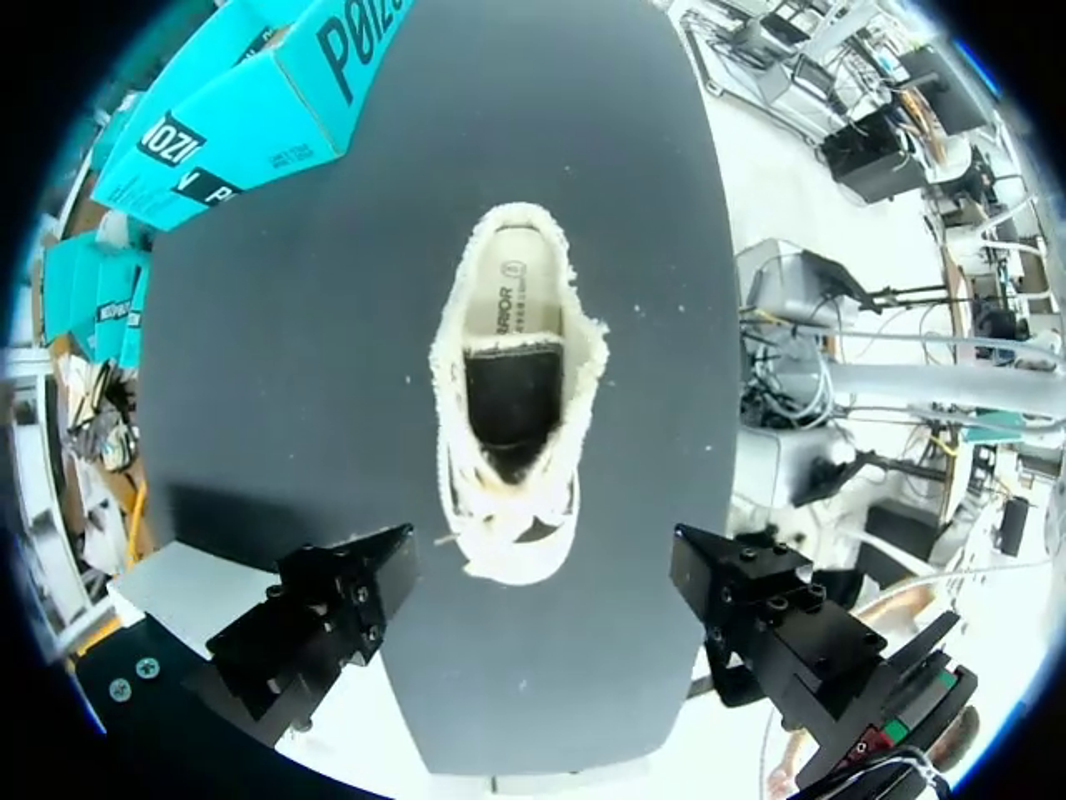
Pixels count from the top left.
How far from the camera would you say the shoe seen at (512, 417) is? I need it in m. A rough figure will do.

I'd say 0.20 metres.

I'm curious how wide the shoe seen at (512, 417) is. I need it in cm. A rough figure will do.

Maybe 8 centimetres.

